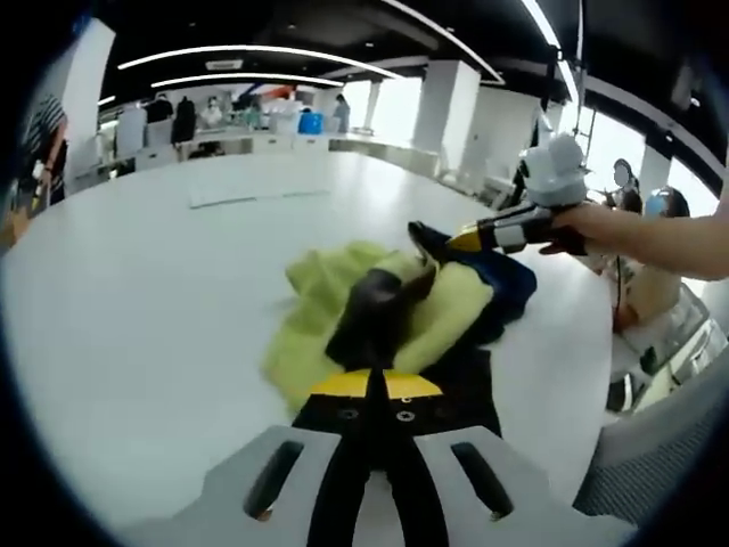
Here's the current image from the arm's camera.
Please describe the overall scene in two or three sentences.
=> The scene is a bright indoor workspace with a dark ceiling, long linear lights and a large white table in the foreground. Crumpled yellow-green and dark cloth lies on the table, where grippers with yellow and black parts are positioned. People, bright windows and a cluttered counter are visible in the background.
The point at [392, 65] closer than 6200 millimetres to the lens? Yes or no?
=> yes
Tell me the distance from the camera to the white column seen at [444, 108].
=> ~3194 millimetres
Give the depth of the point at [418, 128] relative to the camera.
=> ~3735 millimetres
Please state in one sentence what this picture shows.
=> The picture shows a crumpled pile of yellow-green and dark fabric on a large white table, with a gripper in the foreground and a hand holding another device at the right.
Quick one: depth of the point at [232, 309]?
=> ~178 millimetres
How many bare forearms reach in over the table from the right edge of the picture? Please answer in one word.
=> One
